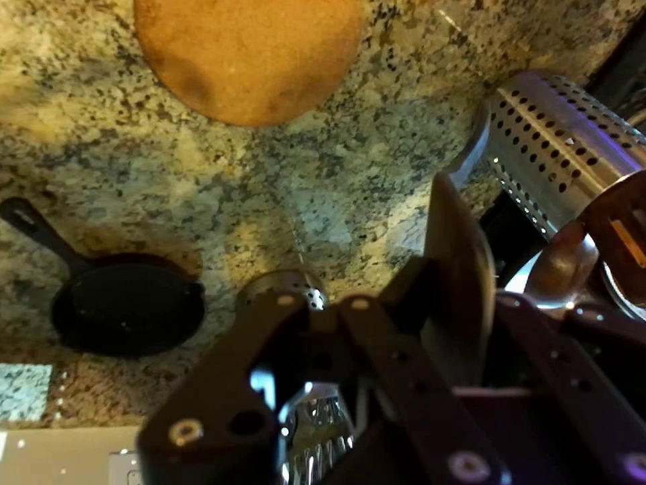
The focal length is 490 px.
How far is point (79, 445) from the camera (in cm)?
54.9
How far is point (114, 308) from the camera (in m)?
0.55
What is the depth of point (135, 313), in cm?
56.8
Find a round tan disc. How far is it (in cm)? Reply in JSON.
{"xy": [252, 58], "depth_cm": 40.8}
